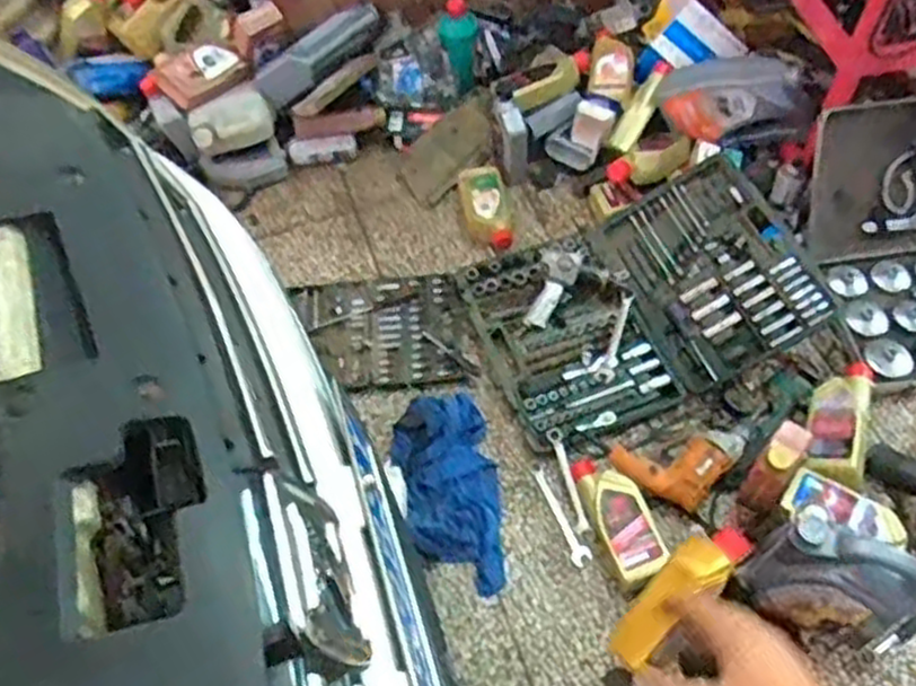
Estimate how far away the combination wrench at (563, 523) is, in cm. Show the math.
Opposite edges: (531, 471), (585, 562)
Real size across the line of sight ≈ 19.5 cm
Apparent size = √((585 − 531)² + (562 − 471)²) = 106 px
Focal length ≈ 830 px
Distance = focal length × real size ÷ apparent size = 830 × 19.5 ÷ 106 = 152.7 cm
